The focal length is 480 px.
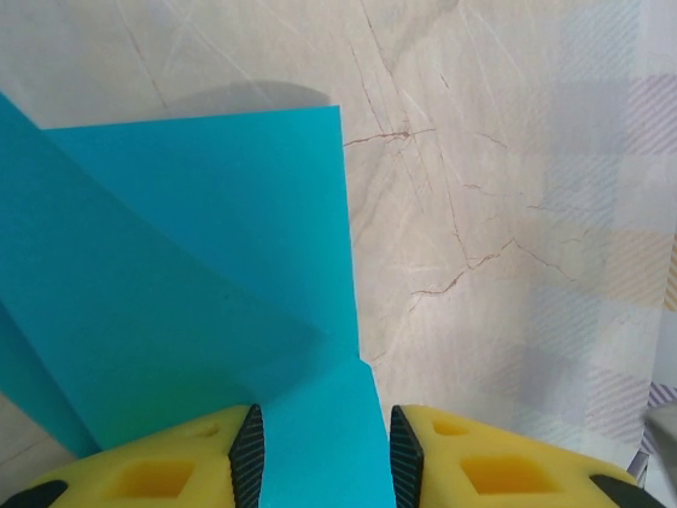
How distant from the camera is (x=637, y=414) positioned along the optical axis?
476 millimetres

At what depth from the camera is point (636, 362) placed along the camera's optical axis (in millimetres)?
428

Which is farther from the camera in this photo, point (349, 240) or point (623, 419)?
point (623, 419)

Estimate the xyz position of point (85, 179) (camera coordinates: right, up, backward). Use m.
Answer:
(-0.036, 0.011, -0.066)

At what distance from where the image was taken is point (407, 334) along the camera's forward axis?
5.42 inches

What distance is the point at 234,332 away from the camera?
0.090m

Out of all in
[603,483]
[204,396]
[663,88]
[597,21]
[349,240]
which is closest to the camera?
[603,483]

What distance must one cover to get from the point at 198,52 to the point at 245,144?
0.017 metres

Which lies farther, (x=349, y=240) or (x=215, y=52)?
(x=349, y=240)

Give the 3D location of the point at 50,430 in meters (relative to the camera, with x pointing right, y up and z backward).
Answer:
(-0.043, -0.026, -0.068)

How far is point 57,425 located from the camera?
6.9cm

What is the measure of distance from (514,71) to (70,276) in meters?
0.155

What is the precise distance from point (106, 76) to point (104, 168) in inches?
0.52

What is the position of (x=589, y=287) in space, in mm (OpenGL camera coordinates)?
(144, -19, -276)

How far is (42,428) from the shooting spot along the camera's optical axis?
0.221ft

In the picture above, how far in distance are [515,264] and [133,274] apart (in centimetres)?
15.5

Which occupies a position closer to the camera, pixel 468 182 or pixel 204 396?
pixel 204 396

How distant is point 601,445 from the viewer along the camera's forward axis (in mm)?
367

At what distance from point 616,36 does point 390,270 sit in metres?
0.212

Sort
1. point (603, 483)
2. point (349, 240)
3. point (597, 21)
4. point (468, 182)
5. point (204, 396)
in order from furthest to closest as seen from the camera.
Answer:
1. point (597, 21)
2. point (468, 182)
3. point (349, 240)
4. point (204, 396)
5. point (603, 483)

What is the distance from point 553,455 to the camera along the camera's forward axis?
0.226 ft

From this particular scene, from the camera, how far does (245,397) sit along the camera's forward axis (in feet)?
0.310

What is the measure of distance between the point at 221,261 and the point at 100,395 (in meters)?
0.029
